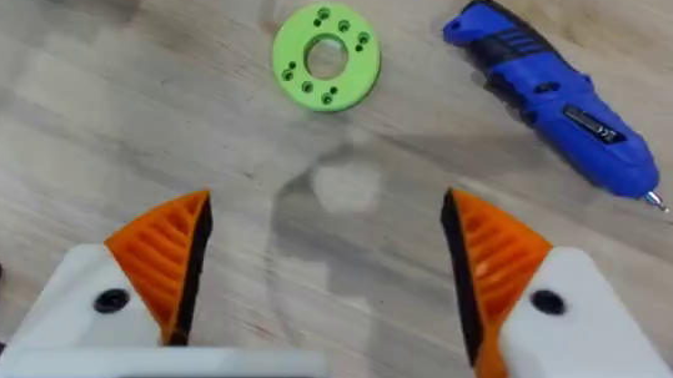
Check whether the distance from the camera to the screwdriver at (557, 95) exceeds 60 centimeters. True or false?
=> false
Check whether the distance from the camera to point (472, 59) exceeds 58 centimeters. True or false?
=> false
Check whether the distance from the camera to point (162, 142) exceeds 84 centimeters. True or false?
=> false
Check whether the distance from the camera to point (621, 13) exceeds 60 centimeters. True or false?
=> false
Check whether the distance from the camera to point (624, 175) exceeds 20 centimeters. True or false?
=> true
Check whether the distance from the camera to point (235, 149) exceeds 20 centimeters. True or false?
=> true
What's the camera depth reading for point (167, 49)?
=> approximately 39.4 centimeters
